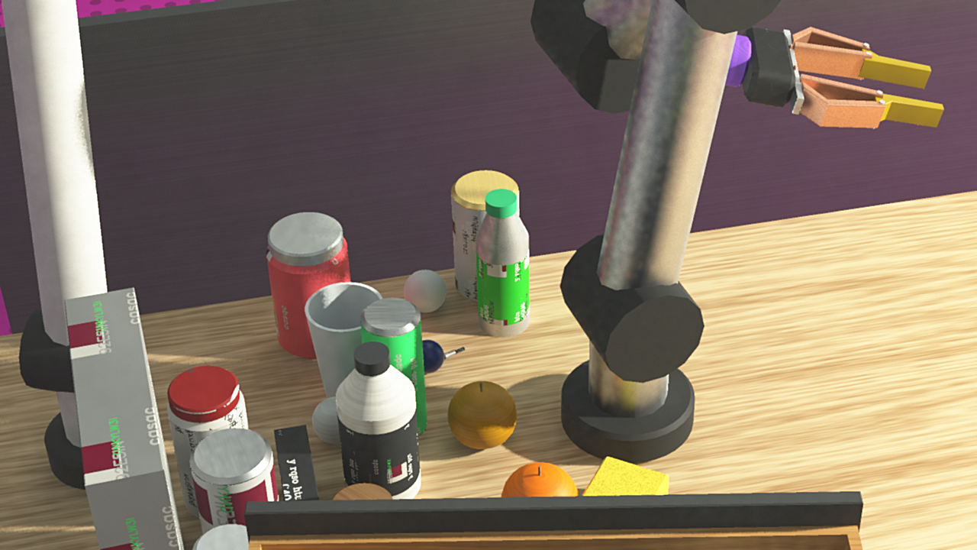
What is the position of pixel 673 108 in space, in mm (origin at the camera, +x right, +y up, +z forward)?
(146, 131, 1337)

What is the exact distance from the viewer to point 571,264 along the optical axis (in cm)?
149.4

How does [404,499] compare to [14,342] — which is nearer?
[404,499]

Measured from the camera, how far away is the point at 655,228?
4.594 feet

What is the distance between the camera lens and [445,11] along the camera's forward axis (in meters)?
1.848

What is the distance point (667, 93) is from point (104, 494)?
529mm

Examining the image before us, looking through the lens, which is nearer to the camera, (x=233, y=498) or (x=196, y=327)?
(x=233, y=498)

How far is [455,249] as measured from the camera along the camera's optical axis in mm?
1692

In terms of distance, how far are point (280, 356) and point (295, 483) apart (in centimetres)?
25.8

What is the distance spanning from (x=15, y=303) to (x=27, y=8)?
73.0cm

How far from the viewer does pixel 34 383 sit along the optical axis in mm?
1461

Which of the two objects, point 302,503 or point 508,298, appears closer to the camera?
point 302,503

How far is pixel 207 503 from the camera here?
1.368 m

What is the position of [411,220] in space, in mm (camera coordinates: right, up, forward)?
(-91, 64, 2005)

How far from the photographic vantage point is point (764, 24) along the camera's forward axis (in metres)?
1.945

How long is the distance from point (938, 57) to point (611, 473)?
833 mm

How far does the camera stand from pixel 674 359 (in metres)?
1.471
